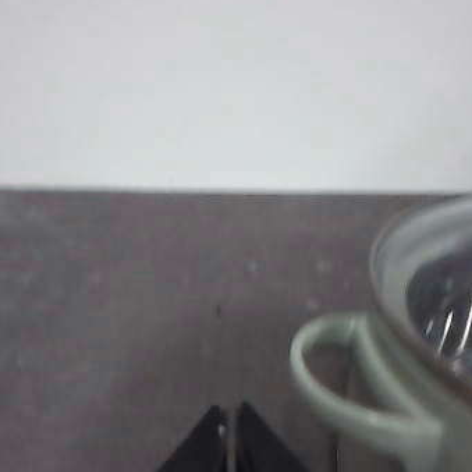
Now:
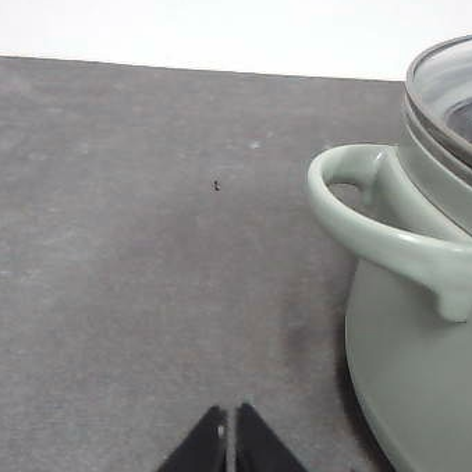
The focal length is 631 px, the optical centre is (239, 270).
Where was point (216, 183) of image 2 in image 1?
[218, 308]
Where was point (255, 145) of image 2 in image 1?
[254, 267]
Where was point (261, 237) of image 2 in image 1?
[260, 362]
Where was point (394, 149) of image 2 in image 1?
[364, 317]
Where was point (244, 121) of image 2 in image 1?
[242, 243]
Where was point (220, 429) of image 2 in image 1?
on the gripper
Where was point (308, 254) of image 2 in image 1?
hidden
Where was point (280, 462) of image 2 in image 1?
on the gripper
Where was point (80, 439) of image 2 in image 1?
out of view
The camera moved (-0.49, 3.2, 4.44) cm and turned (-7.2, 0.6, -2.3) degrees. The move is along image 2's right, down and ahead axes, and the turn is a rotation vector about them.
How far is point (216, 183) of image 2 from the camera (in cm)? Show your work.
Match in image 1: (218, 308)
Lens distortion: small
With the camera's turn undone = (218, 308) rotated by (7.2, -0.6, 2.3) degrees = (211, 228)
Parallax in y = 228 - 183 = 45 px
Pixels from centre = 228 - 270 = -42 px
Depth = (focal length × move down - pixels from centre × move ahead) / parallax = (631 × 3.2 - (-42) × 4.44) / 45 = (2019.2 - (-186.48)) / 45 = 2205.68 / 45 = 49.0 cm
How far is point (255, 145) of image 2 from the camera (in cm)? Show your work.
Match in image 1: (254, 267)
Lens distortion: small
With the camera's turn undone = (254, 267) rotated by (7.2, -0.6, 2.3) degrees = (249, 188)
Parallax in y = 188 - 145 = 43 px
Pixels from centre = 188 - 270 = -82 px
Depth = (focal length × move down - pixels from centre × move ahead) / parallax = (631 × 3.2 - (-82) × 4.44) / 43 = (2019.2 - (-364.08)) / 43 = 2383.28 / 43 = 55.4 cm
